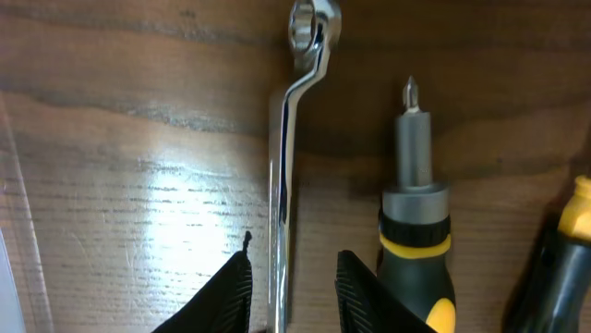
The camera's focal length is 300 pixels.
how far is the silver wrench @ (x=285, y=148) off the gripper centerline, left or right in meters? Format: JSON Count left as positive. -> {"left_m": 0.003}
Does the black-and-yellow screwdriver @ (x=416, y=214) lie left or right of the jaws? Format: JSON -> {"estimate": "right"}
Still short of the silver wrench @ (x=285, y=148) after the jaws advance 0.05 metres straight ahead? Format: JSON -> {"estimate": false}
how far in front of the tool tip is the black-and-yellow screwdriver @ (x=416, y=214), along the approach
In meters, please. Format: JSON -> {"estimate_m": 0.012}
